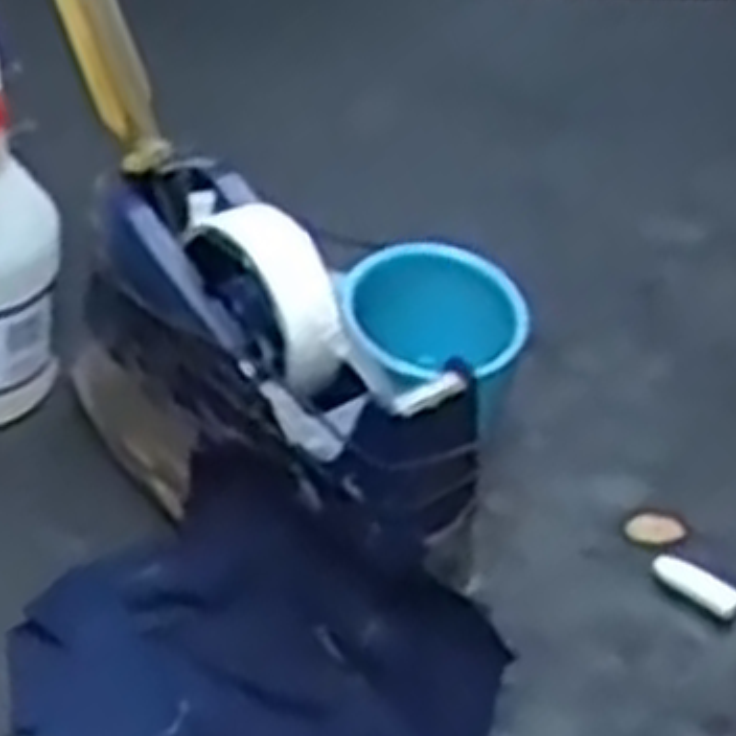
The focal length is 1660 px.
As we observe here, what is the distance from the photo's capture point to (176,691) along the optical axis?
0.604m

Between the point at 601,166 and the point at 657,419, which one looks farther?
the point at 601,166

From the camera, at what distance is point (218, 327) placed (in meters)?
0.634

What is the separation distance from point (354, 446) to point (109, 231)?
149 mm

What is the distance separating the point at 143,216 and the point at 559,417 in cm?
22.7

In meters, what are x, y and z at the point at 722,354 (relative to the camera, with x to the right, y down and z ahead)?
(0.172, -0.007, 0.819)

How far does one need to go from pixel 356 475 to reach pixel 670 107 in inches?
16.55

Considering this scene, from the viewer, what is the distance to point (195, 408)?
0.644m

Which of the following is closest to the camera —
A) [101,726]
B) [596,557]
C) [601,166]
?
[101,726]

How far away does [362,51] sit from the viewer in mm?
1034

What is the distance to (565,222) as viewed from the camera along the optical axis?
34.51 inches

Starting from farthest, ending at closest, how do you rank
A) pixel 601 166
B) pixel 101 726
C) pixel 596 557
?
pixel 601 166, pixel 596 557, pixel 101 726

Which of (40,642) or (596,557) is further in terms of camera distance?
(596,557)

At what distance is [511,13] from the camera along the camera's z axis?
3.385ft

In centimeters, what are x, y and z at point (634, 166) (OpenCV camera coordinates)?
(14.3, -10.8, 89.3)

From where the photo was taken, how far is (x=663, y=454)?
29.41 inches

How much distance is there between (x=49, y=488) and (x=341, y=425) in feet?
0.487

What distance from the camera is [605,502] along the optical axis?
72.5cm

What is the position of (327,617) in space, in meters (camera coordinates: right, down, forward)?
(-0.015, 0.089, 0.607)

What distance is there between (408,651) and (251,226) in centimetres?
16.9

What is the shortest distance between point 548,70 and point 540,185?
0.113 m

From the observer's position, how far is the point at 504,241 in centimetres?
88.1
